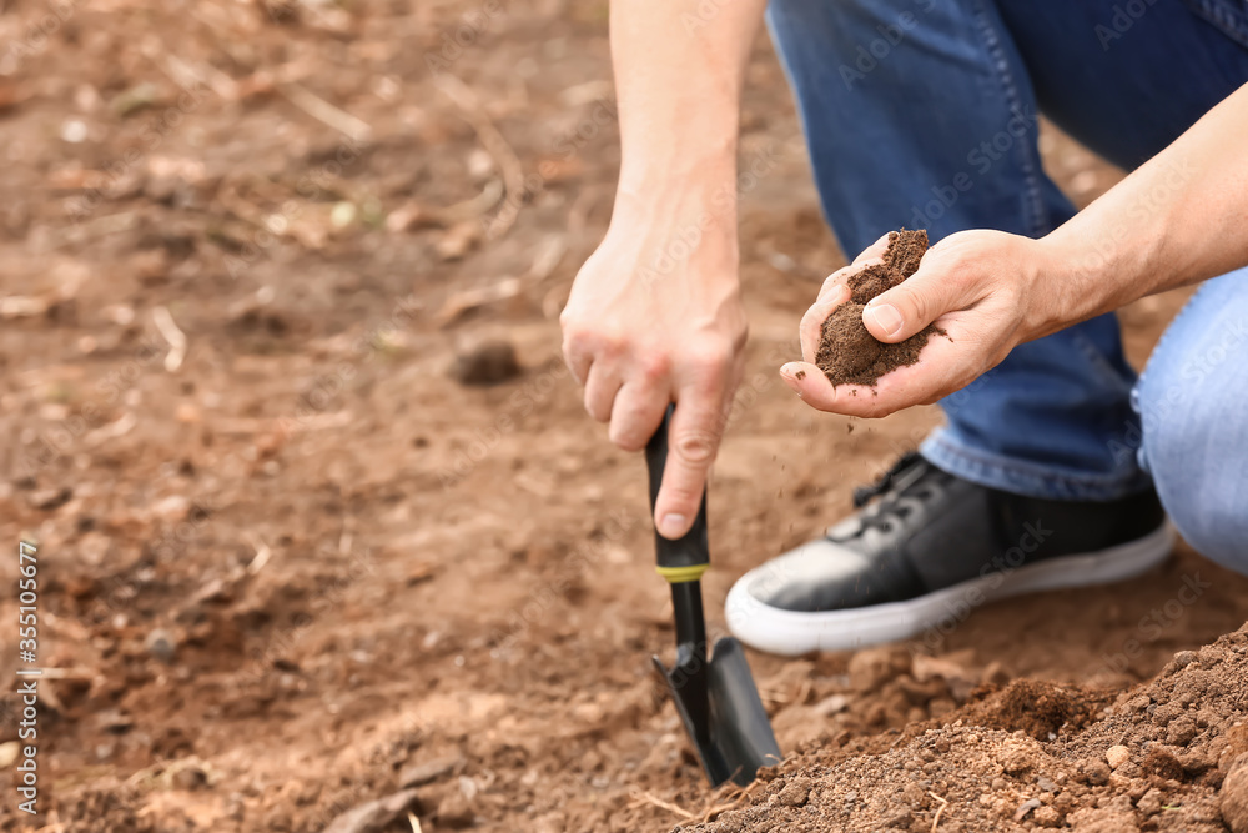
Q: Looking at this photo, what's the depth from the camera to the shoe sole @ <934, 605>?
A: around 0.895 meters
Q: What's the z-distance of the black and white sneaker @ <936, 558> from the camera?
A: around 0.892 meters
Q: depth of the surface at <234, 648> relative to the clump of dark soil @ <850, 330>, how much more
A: around 0.267 meters
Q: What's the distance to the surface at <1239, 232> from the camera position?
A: around 0.645 meters
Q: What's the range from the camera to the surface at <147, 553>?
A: around 0.969 meters
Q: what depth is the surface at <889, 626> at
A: around 0.888 meters
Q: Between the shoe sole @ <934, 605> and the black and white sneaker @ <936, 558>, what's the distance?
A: around 0.029 meters
